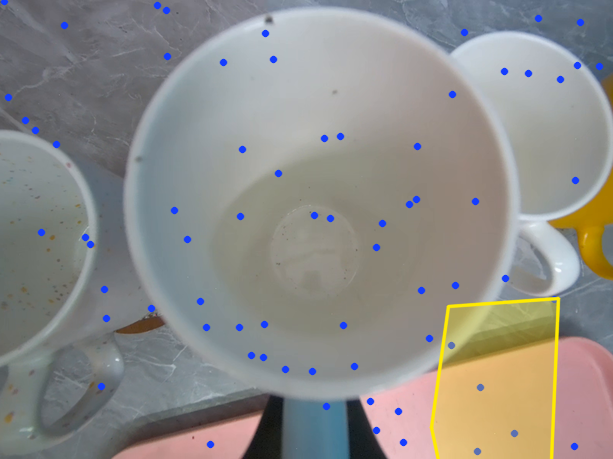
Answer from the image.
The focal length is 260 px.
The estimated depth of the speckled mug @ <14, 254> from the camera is 151 millimetres.
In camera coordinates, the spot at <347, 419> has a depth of 64 millimetres.
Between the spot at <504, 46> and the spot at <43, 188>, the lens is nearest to the spot at <504, 46>.
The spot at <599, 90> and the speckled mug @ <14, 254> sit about 306 millimetres from each other.
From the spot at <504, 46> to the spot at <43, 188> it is 249 millimetres.
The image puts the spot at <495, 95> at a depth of 134 millimetres.
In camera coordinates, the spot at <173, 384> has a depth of 196 millimetres.
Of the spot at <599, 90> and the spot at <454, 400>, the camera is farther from the spot at <454, 400>.
